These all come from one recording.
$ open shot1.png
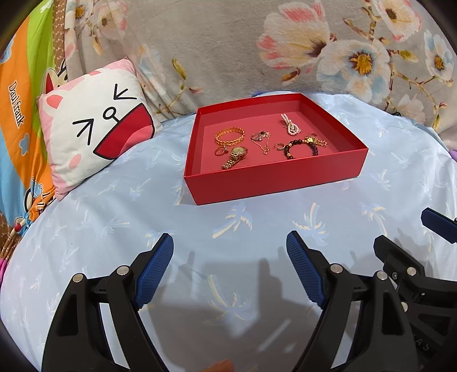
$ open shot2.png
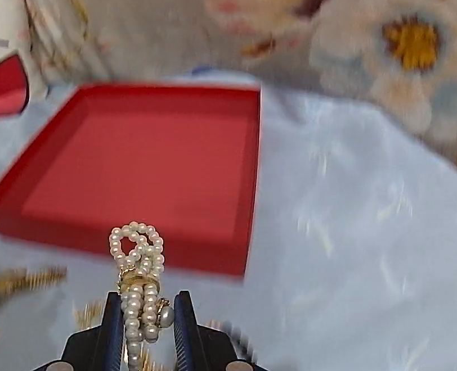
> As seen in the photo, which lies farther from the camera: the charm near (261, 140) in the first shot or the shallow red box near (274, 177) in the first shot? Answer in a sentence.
Between the shallow red box near (274, 177) in the first shot and the charm near (261, 140) in the first shot, the one that lies farther from the camera is the charm.
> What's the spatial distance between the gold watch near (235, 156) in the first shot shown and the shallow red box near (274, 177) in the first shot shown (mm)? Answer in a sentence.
The vector from the gold watch near (235, 156) in the first shot shown to the shallow red box near (274, 177) in the first shot shown has a length of 86 millimeters.
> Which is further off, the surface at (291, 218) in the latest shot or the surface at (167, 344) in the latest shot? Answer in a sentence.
In terms of distance to the camera, between the surface at (291, 218) in the latest shot and the surface at (167, 344) in the latest shot the larger belongs to the surface at (291, 218) in the latest shot.
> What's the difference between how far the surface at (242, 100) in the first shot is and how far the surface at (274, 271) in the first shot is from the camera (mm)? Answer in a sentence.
Behind the surface at (274, 271) in the first shot, at a greater camera distance, sits the surface at (242, 100) in the first shot, by 218 millimeters.
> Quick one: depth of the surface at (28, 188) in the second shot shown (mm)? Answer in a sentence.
Seen from the camera, the surface at (28, 188) in the second shot shown lies at a depth of 331 millimeters.
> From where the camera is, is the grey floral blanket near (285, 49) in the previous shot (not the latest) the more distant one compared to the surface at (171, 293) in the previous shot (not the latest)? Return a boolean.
true
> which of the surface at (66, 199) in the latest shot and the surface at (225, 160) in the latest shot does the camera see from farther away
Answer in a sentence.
Seen from the camera, of the surface at (66, 199) in the latest shot and the surface at (225, 160) in the latest shot the further one is the surface at (225, 160) in the latest shot.
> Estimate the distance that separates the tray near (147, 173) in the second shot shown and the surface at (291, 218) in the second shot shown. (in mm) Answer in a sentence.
The tray near (147, 173) in the second shot shown and the surface at (291, 218) in the second shot shown are 159 millimeters apart.
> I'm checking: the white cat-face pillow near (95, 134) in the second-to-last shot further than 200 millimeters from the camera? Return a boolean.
true
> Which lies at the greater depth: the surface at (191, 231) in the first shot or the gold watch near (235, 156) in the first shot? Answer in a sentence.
Looking at the surface at (191, 231) in the first shot and the gold watch near (235, 156) in the first shot, the one further back is the gold watch near (235, 156) in the first shot.
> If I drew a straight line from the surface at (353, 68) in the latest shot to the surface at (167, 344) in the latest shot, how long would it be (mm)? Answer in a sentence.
Going straight from the surface at (353, 68) in the latest shot to the surface at (167, 344) in the latest shot covers 360 millimeters.
